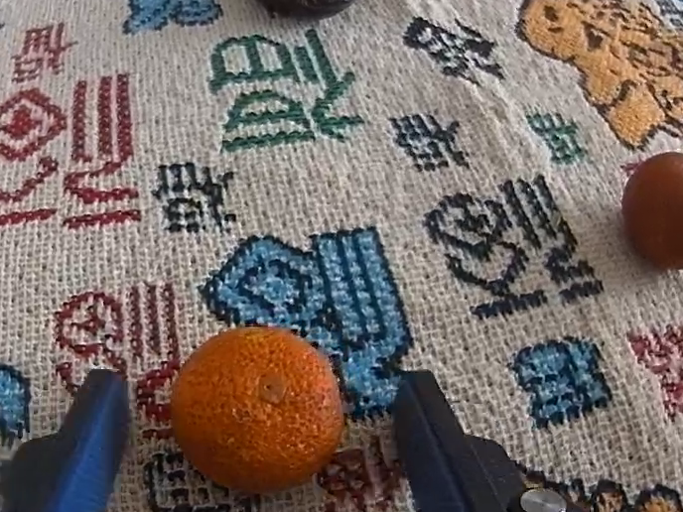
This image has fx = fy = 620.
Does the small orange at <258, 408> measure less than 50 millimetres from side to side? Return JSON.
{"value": true}
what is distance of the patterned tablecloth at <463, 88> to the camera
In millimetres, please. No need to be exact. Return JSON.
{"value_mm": 183}
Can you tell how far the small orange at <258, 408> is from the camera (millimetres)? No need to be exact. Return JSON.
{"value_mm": 102}
